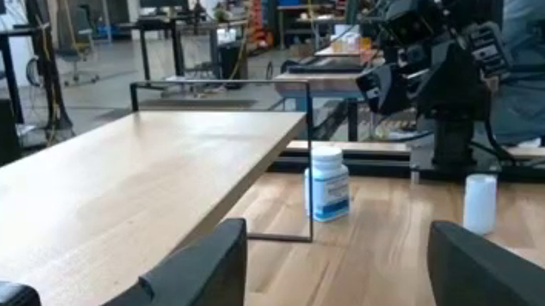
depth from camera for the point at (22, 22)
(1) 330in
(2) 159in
(2)
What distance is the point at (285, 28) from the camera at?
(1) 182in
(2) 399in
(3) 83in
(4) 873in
(1)
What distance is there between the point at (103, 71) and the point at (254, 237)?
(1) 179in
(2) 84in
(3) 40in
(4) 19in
(1)
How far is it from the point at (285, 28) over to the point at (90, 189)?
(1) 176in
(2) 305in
(1)
